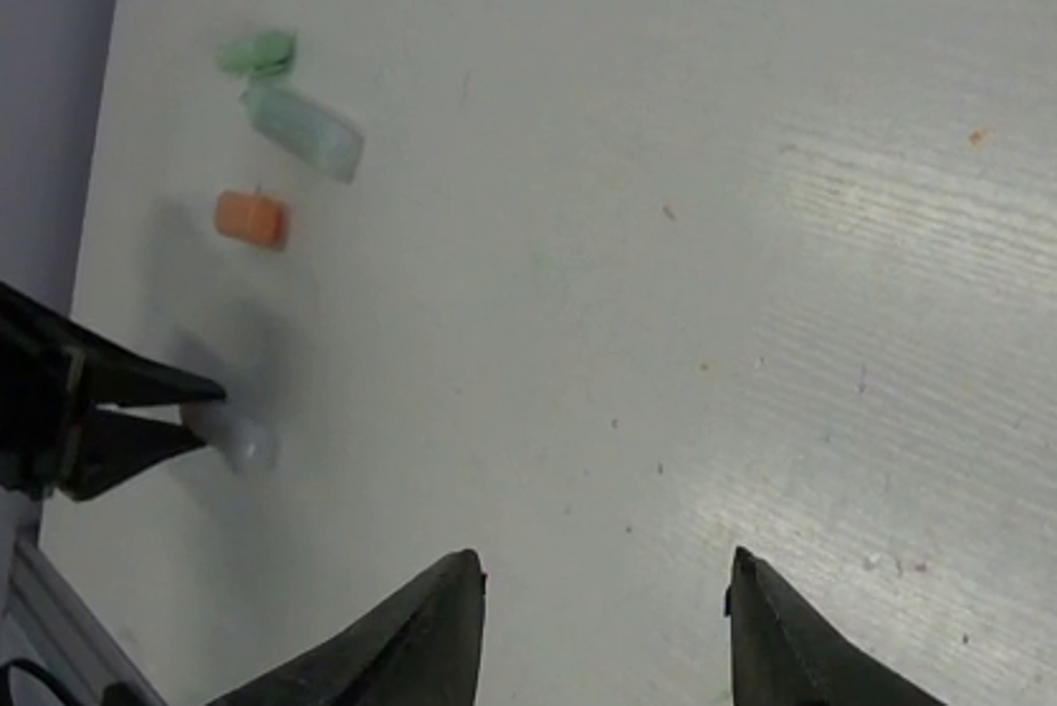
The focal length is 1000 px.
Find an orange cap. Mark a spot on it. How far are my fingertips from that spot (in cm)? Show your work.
Where the fingertips would meet: pixel (600, 579), depth: about 14.9 cm
Orange cap: pixel (249, 218), depth: about 49.0 cm
Forward = object depth - fingertip depth = 49.0 - 14.9 = 34.1 cm
Right of the fingertips: about -18.7 cm
Down from the fingertips: about -13.6 cm
Straight-line distance = sqrt(forward^2 + right^2 + down^2) = sqrt(34.1^2 + (-18.7)^2 + (-13.6)^2) = 41.2 cm
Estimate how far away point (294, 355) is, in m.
0.495
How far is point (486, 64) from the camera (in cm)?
40.1
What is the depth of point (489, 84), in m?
0.400
